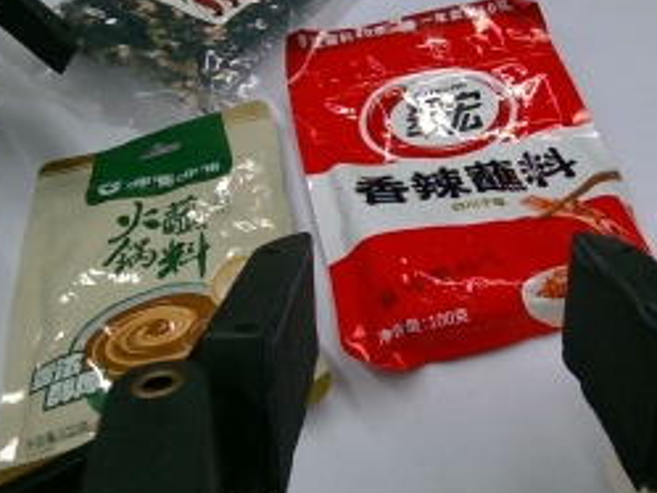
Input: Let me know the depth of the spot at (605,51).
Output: Around 0.346 m
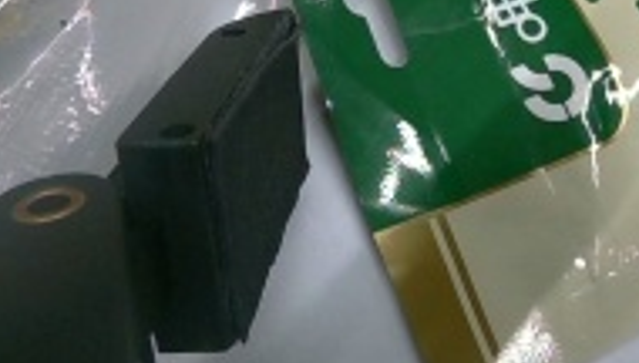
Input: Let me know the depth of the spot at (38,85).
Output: Around 0.099 m
